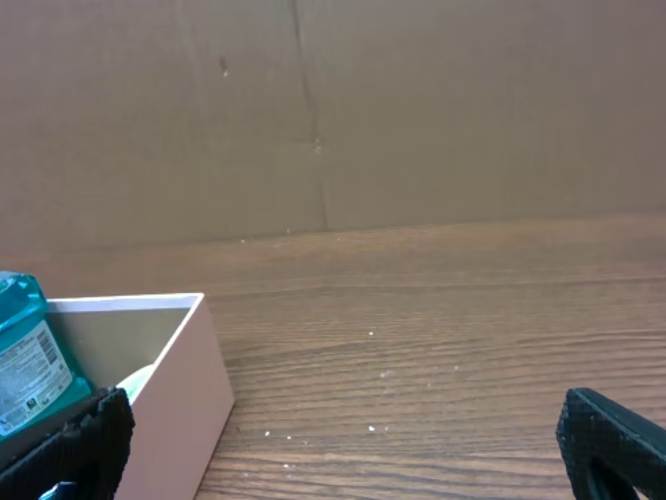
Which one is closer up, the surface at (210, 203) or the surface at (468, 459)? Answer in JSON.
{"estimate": "surface at (468, 459)"}

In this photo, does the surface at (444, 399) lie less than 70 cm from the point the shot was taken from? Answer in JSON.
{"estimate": true}

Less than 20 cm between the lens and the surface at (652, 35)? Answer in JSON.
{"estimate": false}

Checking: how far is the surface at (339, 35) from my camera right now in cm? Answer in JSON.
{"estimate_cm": 52.4}

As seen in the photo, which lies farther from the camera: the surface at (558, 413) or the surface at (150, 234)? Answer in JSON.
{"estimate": "surface at (150, 234)"}

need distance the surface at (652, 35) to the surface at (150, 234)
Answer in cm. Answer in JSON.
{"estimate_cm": 69.0}

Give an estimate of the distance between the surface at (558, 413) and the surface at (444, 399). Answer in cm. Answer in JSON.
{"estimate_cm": 7.8}

